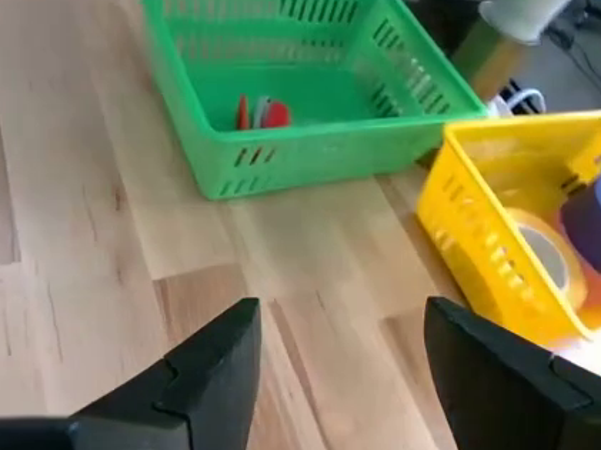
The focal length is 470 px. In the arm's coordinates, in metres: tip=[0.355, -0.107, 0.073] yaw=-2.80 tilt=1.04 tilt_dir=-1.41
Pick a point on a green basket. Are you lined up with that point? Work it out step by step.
Green basket: pixel (317, 43)
Where the gripper would land if lowered vertically: (268, 417)
Gap right in the image ≈ 0.011 m
Gap up in the image ≈ 0.213 m
Image right, in the arm's axes = (cos(yaw), sin(yaw)) = (cos(-2.80), sin(-2.80)) = (-0.942, -0.335)
Image up, in the arm's axes = (-sin(yaw), cos(yaw)) = (0.335, -0.942)
Move = gap right * image right + gap up * image up = 0.011 * (-0.942, -0.335) + 0.213 * (0.335, -0.942) = (0.061, -0.204) m
New position = tip + move = (0.355, -0.107) + (0.061, -0.204) = (0.416, -0.311) m
Distance to move = sqrt(0.061^2 + (-0.204)^2) = 0.213 m
Lined up (within 0.02 m)? 0.213 >= 0.02, so no
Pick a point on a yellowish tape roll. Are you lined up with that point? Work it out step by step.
Yellowish tape roll: pixel (551, 249)
Where the gripper would land if lowered vertically: (268, 417)
Gap right in the image ≈ 0.140 m
Gap up in the image ≈ 0.090 m
Image right, in the arm's axes = (cos(yaw), sin(yaw)) = (cos(-2.80), sin(-2.80)) = (-0.942, -0.335)
Image up, in the arm's axes = (-sin(yaw), cos(yaw)) = (0.335, -0.942)
Move = gap right * image right + gap up * image up = 0.140 * (-0.942, -0.335) + 0.090 * (0.335, -0.942) = (-0.102, -0.132) m
New position = tip + move = (0.355, -0.107) + (-0.102, -0.132) = (0.253, -0.239) m
Distance to move = sqrt((-0.102)^2 + (-0.132)^2) = 0.167 m
Lined up (within 0.02 m)? 0.167 >= 0.02, so no
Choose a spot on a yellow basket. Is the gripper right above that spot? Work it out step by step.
Yellow basket: pixel (514, 162)
Where the gripper would land if lowered vertically: (268, 417)
Gap right in the image ≈ 0.132 m
Gap up in the image ≈ 0.148 m
Image right, in the arm's axes = (cos(yaw), sin(yaw)) = (cos(-2.80), sin(-2.80)) = (-0.942, -0.335)
Image up, in the arm's axes = (-sin(yaw), cos(yaw)) = (0.335, -0.942)
Move = gap right * image right + gap up * image up = 0.132 * (-0.942, -0.335) + 0.148 * (0.335, -0.942) = (-0.075, -0.184) m
New position = tip + move = (0.355, -0.107) + (-0.075, -0.184) = (0.280, -0.291) m
Distance to move = sqrt((-0.075)^2 + (-0.184)^2) = 0.199 m
Lined up (within 0.02 m)? 0.199 >= 0.02, so no
